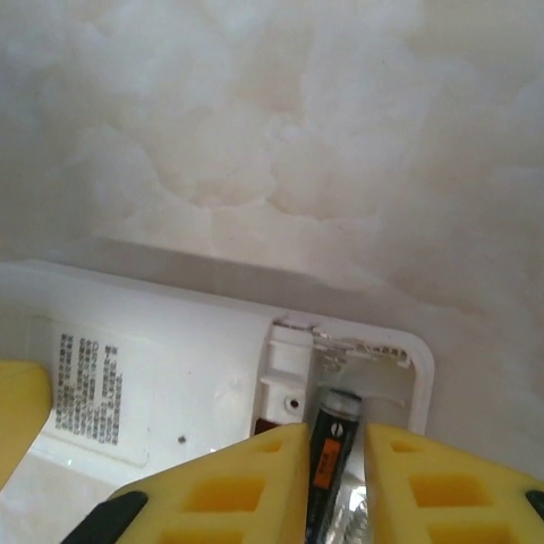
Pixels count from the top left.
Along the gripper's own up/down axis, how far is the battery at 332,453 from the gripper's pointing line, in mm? 5 millimeters down.
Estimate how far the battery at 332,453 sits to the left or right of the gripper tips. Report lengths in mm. 1 millimeter to the left.
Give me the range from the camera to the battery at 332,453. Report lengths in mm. About 98 millimeters.
